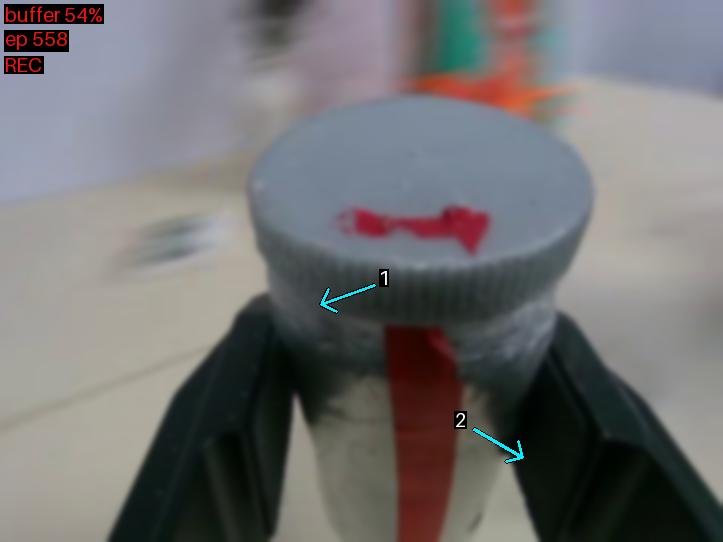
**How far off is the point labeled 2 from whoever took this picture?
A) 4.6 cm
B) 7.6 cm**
B

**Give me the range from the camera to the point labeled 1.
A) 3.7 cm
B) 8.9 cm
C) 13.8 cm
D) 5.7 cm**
D

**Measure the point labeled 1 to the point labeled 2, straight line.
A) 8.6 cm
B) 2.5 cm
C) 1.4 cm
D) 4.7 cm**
D

